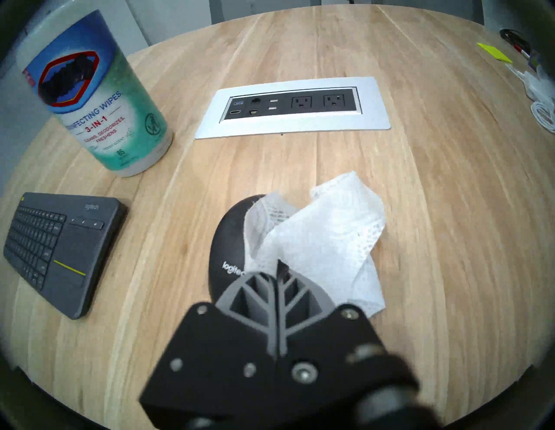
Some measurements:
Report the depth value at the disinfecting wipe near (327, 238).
14.5 cm
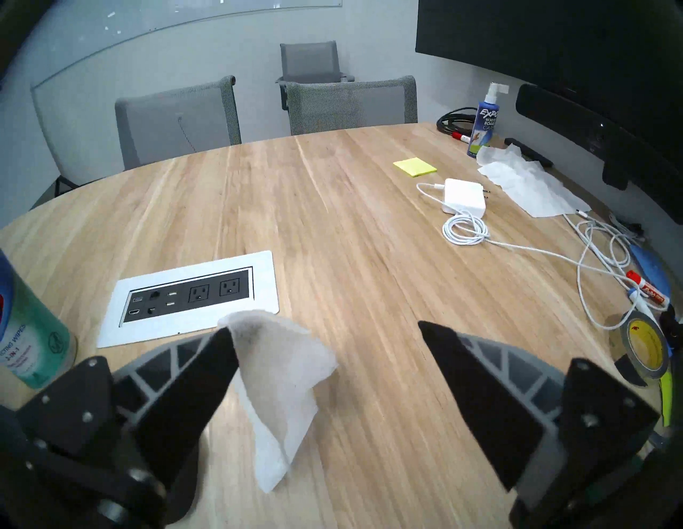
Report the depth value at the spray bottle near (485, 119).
58.8 cm
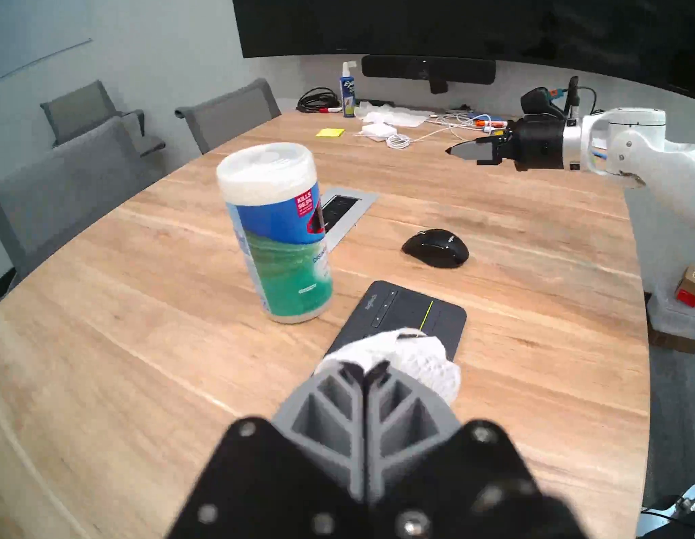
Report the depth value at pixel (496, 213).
62.9 cm
